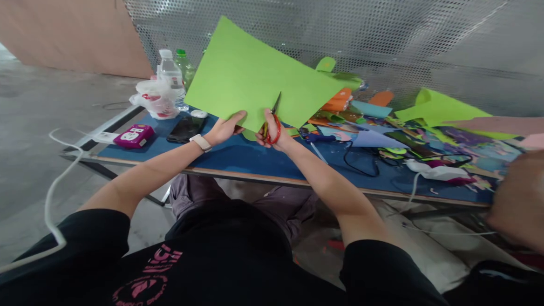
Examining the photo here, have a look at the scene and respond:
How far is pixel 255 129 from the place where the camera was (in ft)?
1.220

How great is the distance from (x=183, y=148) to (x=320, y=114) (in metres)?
0.587

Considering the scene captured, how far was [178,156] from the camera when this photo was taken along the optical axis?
28.4cm

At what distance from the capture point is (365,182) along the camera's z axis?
46.5cm

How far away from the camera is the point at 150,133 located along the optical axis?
369 mm

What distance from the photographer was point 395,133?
81.5 cm

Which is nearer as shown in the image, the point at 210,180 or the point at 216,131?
the point at 216,131

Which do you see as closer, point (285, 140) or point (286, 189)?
point (285, 140)

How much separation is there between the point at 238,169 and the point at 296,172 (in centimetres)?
15.7

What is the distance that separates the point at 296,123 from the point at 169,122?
411 mm

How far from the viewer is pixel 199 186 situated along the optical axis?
53.8 cm

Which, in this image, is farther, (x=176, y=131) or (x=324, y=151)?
(x=324, y=151)

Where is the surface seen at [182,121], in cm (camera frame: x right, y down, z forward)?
(-31.3, -14.7, 46.2)

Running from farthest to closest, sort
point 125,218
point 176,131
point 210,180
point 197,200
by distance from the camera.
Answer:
1. point 210,180
2. point 197,200
3. point 176,131
4. point 125,218

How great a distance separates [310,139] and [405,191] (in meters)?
0.303

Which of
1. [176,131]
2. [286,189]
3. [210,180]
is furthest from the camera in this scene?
[286,189]

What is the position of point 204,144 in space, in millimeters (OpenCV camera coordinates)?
(-160, -28, 322)

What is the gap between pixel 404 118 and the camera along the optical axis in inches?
32.55

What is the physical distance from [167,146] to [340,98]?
66.3cm

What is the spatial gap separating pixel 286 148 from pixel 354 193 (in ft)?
0.636

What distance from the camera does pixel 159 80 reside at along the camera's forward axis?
35.3 centimetres

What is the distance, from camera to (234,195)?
1.125 meters

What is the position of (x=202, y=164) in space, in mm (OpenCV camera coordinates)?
(-186, 39, 357)
